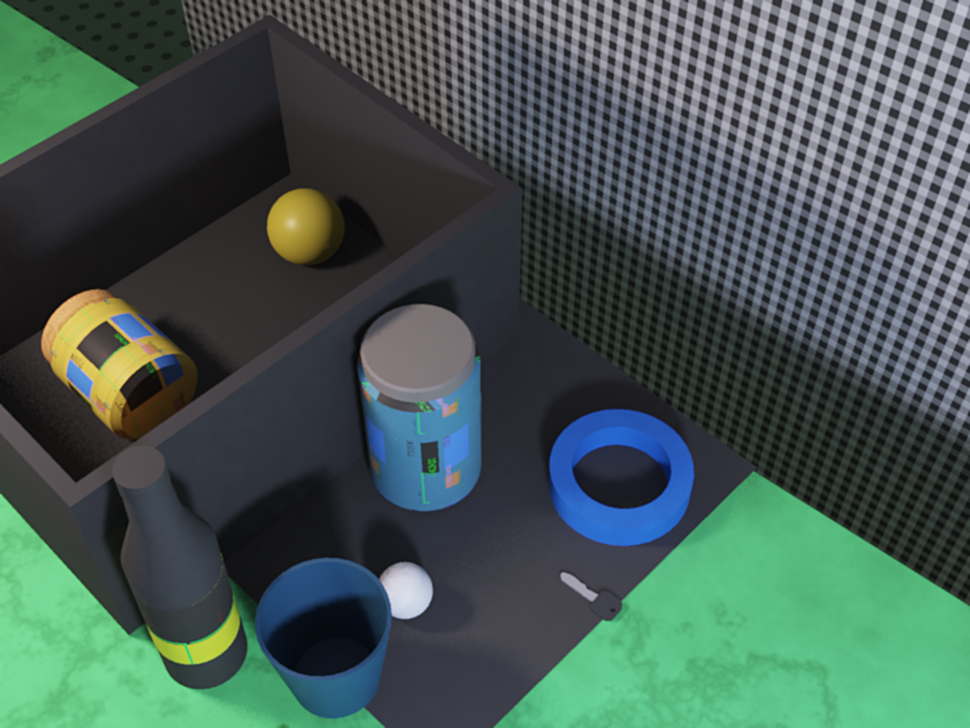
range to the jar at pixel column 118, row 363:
100 cm
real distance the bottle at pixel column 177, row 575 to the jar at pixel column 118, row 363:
25 cm
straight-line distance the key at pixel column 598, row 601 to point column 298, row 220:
41 cm
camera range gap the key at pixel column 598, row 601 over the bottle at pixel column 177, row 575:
15 cm
